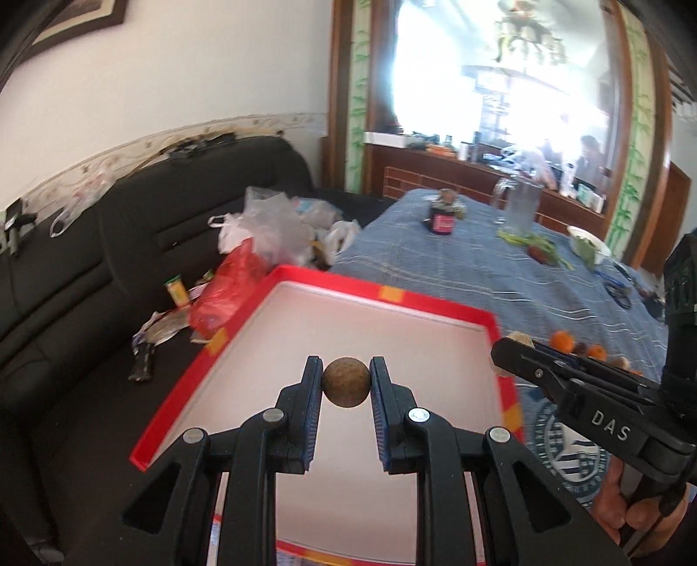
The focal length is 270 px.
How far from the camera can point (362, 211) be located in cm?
118.2

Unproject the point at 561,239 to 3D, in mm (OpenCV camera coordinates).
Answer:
(630, -163, 587)

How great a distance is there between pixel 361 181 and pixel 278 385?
1403 mm

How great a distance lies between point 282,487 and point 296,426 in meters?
0.110

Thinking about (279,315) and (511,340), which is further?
(279,315)

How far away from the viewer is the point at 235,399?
191 mm

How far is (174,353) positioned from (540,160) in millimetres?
1505

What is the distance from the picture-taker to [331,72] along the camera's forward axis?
3.595 ft

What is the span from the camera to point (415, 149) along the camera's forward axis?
1089mm

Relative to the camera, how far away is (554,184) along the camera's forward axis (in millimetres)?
815

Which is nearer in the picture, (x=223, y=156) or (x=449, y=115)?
(x=223, y=156)

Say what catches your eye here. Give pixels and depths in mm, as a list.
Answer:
- small round brown fruit (346, 386): 107 mm
- red tray (453, 307): 288 mm

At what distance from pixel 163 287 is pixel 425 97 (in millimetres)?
1519

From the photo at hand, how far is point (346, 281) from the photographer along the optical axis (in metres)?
0.306

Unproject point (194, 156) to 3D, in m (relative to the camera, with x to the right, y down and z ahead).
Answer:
(-0.594, -0.545, 0.835)

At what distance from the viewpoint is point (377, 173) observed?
1292 millimetres

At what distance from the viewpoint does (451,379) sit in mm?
234
